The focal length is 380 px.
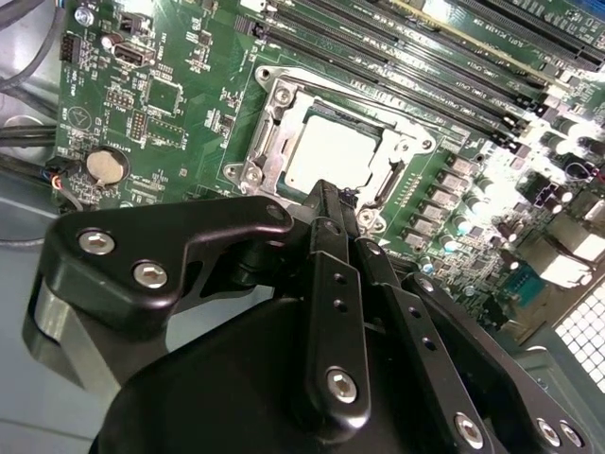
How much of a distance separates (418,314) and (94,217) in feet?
0.260

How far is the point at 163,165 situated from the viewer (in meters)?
0.211

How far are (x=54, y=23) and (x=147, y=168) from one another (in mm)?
81

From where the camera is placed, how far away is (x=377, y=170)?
205mm

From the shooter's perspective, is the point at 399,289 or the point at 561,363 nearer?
the point at 399,289

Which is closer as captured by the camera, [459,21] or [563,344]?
[459,21]

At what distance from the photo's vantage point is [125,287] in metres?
0.066

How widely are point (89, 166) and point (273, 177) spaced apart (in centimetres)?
10.3

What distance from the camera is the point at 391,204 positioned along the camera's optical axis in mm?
223

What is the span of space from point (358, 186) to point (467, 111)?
6.8cm

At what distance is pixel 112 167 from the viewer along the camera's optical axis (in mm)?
206

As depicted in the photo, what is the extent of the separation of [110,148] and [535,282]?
270 millimetres

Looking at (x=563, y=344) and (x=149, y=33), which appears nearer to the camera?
(x=149, y=33)

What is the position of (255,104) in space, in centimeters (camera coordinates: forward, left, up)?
(19.4, 2.4, 6.3)

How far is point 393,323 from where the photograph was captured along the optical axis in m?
0.090

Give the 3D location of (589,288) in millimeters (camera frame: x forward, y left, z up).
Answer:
(210, -163, -36)

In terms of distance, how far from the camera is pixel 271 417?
6.1cm

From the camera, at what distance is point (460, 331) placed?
4.06 inches

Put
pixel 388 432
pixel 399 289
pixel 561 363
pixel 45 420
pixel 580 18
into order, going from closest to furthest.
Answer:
pixel 388 432 → pixel 399 289 → pixel 45 420 → pixel 580 18 → pixel 561 363

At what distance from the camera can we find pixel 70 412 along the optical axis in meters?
0.140

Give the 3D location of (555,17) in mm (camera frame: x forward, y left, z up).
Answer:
(173, -119, 97)

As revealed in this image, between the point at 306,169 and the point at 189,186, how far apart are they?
0.070 m

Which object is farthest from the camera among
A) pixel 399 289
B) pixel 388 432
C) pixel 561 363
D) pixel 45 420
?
pixel 561 363
